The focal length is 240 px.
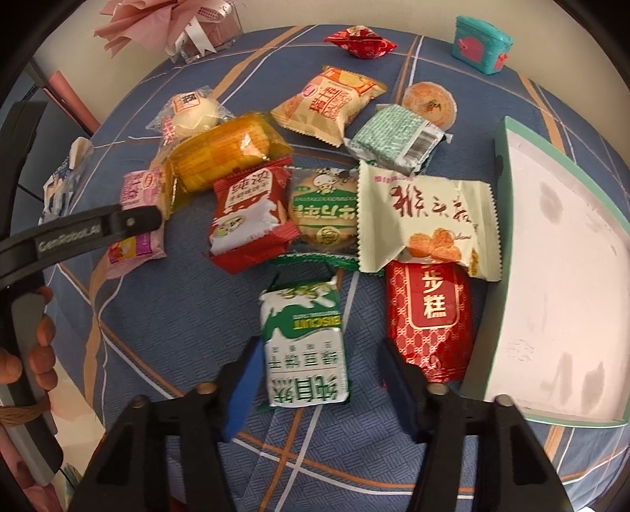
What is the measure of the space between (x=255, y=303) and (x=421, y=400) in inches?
4.30

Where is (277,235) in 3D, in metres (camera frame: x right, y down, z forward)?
(-0.020, -0.020, 0.114)

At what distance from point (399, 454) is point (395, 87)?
30.9 centimetres

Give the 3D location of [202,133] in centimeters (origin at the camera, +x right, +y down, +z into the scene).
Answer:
(-8.4, -10.3, 13.7)

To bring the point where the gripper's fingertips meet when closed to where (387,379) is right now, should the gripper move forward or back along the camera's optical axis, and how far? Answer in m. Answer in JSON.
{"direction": "back", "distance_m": 0.030}

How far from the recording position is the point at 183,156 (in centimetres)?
13.7

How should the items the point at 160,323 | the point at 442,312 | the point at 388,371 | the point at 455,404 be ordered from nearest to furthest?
the point at 455,404 < the point at 388,371 < the point at 442,312 < the point at 160,323

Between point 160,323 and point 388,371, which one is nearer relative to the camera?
point 388,371

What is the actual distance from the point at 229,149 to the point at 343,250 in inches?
4.18

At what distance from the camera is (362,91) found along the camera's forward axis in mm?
157

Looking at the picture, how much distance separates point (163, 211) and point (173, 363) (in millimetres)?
110

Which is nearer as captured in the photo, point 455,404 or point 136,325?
point 455,404

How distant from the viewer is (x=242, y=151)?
5.79 inches

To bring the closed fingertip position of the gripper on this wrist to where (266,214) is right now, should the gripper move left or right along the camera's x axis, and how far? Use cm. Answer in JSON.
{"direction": "left", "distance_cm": 2.7}

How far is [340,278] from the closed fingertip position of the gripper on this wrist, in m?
0.040

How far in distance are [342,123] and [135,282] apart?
0.209m

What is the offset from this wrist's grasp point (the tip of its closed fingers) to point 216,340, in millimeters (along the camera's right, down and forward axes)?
(-67, 4, 12)

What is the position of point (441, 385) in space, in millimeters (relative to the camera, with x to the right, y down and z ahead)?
(45, 40, 74)

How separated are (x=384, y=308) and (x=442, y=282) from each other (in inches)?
1.48

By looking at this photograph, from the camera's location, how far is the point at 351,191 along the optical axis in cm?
13.5

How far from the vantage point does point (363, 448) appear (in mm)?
113

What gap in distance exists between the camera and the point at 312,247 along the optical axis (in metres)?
0.134

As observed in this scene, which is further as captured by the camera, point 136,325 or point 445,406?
point 136,325

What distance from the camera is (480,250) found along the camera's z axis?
114mm

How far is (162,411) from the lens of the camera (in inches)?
2.46

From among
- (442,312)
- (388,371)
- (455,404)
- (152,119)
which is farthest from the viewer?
(152,119)

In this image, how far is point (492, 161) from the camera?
0.497 ft
